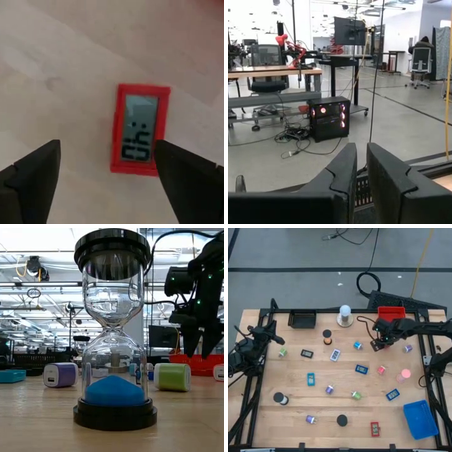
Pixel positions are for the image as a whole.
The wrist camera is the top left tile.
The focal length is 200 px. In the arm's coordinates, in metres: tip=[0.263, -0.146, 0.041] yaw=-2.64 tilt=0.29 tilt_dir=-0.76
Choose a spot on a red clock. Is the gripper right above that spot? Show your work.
Red clock: pixel (139, 129)
Spot straight below the gripper: (106, 131)
Error right in the image ≈ 0.024 m
Error up in the image ≈ 0.004 m
Image right, in the arm's axes = (cos(yaw), sin(yaw)) = (cos(-2.64), sin(-2.64)) = (-0.877, -0.481)
Image up, in the arm's axes = (-sin(yaw), cos(yaw)) = (0.481, -0.877)
Move = error right × image right + error up × image up = 0.024 × (-0.877, -0.481) + 0.004 × (0.481, -0.877) = (-0.019, -0.015) m
Goal = tip + move = (0.263, -0.146) + (-0.019, -0.015) = (0.244, -0.161) m
Distance to move = √((-0.019)² + (-0.015)²) = 0.024 m
Lined up (within 0.02 m)? 0.024 ≥ 0.02, so no
